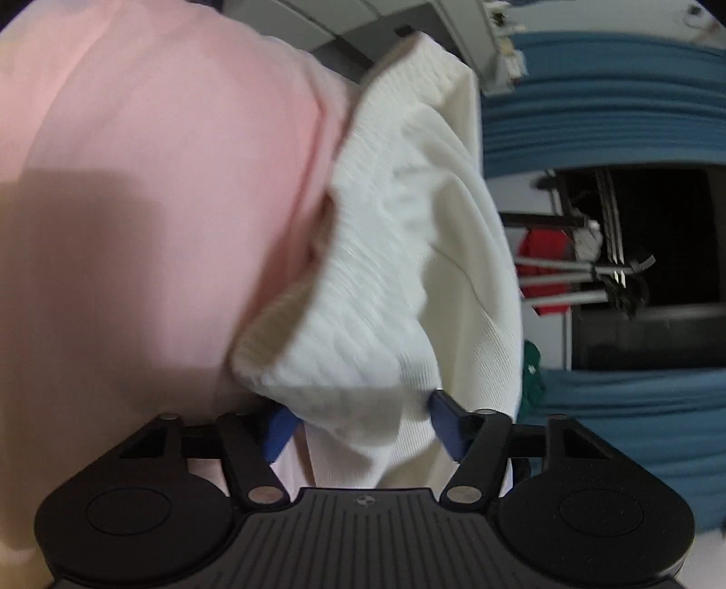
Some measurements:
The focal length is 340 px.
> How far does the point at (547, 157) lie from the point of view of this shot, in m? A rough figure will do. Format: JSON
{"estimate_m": 1.4}
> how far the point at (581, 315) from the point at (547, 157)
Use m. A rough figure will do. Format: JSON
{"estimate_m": 0.9}
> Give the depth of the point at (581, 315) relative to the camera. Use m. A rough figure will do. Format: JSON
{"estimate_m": 1.7}
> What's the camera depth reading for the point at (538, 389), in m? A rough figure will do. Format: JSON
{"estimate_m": 1.5}
